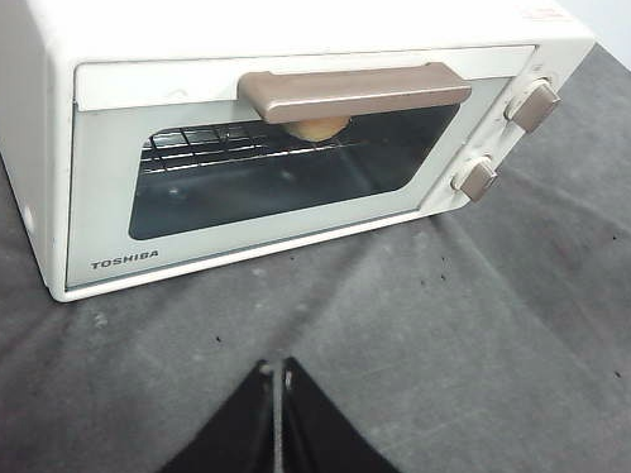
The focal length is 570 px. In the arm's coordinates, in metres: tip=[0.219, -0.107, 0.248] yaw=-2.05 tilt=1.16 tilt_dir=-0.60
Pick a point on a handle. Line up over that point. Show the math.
Handle: pixel (290, 98)
Where the gripper would land: below the image
Offset right in the image ≈ 0.014 m
Offset up in the image ≈ 0.158 m
Image right, in the arm's axes = (cos(yaw), sin(yaw)) = (cos(-2.05), sin(-2.05)) = (-0.461, -0.887)
Image up, in the arm's axes = (-sin(yaw), cos(yaw)) = (0.887, -0.461)
Move = offset right × image right + offset up × image up = 0.014 × (-0.461, -0.887) + 0.158 × (0.887, -0.461) = (0.134, -0.085) m
New position = tip + move = (0.219, -0.107) + (0.134, -0.085) = (0.353, -0.192) m
Distance to move = √(0.134² + (-0.085)²) = 0.159 m
Lined up already (within 0.02 m)? 0.159 ≥ 0.02, so no
